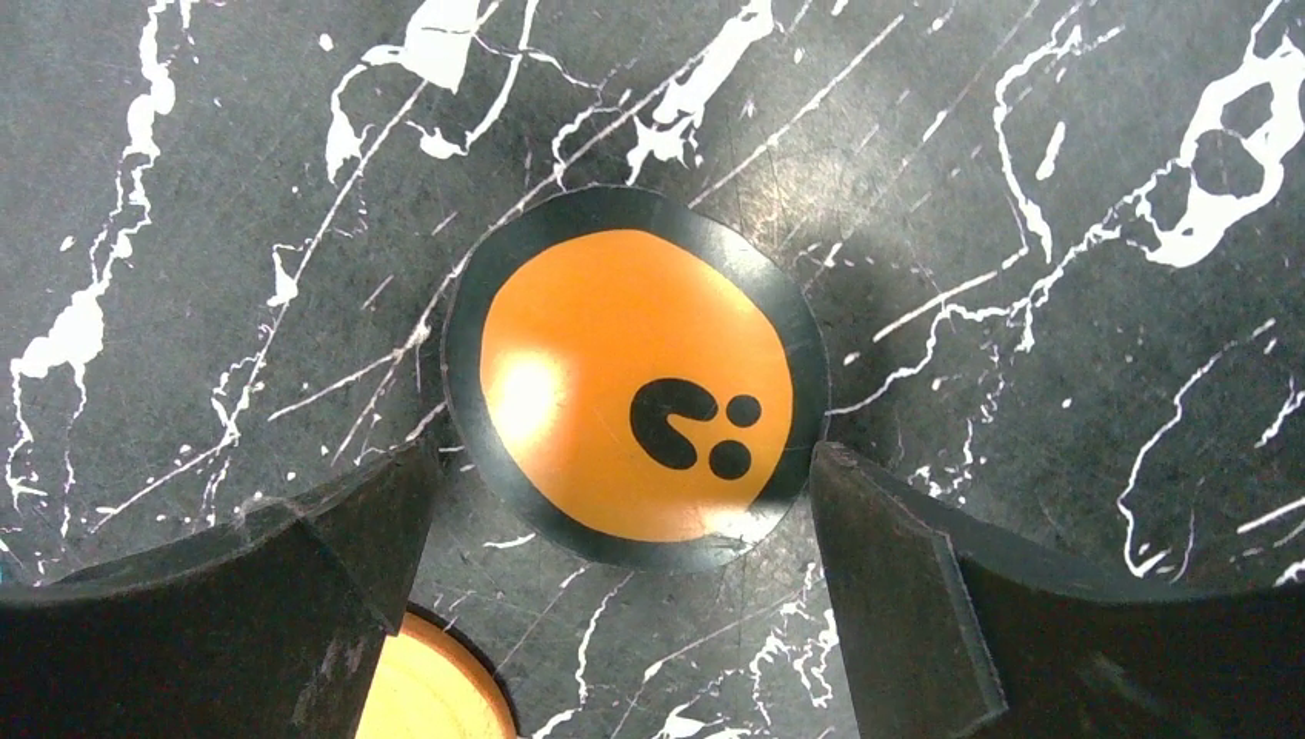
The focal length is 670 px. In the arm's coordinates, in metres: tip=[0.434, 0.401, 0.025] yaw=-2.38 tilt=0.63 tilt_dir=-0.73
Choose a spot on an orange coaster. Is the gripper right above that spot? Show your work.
Orange coaster: pixel (437, 699)
Spot straight below the gripper: (619, 450)
Offset right in the picture ≈ -0.047 m
Offset up in the picture ≈ -0.066 m
Picture right, in the arm's axes = (cos(yaw), sin(yaw)) = (cos(-2.38), sin(-2.38)) = (-0.724, -0.690)
Picture up, in the arm's axes = (-sin(yaw), cos(yaw)) = (0.690, -0.724)
Move = offset right × picture right + offset up × picture up = -0.047 × (-0.724, -0.690) + (-0.066) × (0.690, -0.724) = (-0.012, 0.080) m
Goal = tip + move = (0.434, 0.401) + (-0.012, 0.080) = (0.422, 0.481) m
Distance to move = √((-0.012)² + 0.080²) = 0.081 m
Lined up (within 0.02 m)? 0.081 ≥ 0.02, so no
